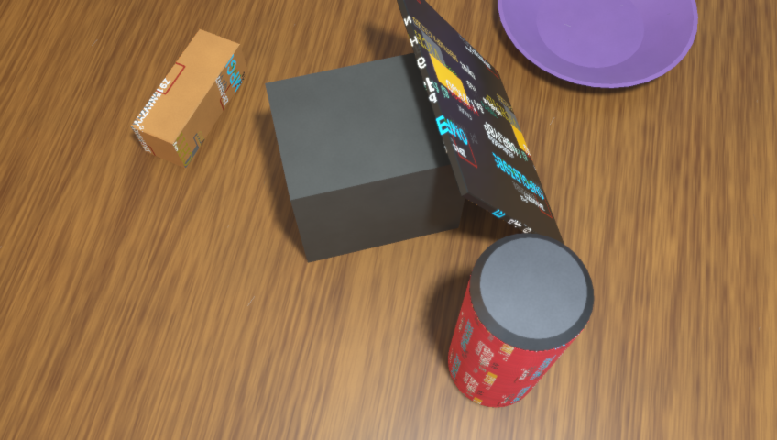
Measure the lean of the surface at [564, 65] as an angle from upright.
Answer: 57°
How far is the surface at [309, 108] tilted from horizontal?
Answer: 0°
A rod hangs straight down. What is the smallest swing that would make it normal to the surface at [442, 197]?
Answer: 90°
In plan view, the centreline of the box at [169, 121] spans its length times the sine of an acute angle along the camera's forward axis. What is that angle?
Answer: 66°
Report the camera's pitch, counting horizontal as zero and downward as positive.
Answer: 65°
